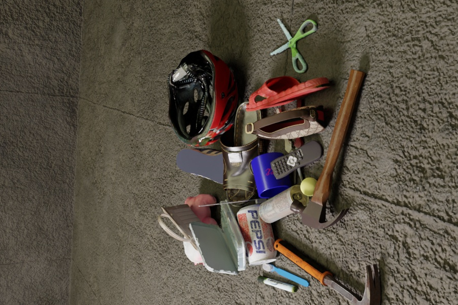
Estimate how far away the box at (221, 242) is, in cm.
115.5
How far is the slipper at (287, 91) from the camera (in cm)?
102.9
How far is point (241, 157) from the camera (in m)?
1.119
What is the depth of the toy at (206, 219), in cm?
138.1
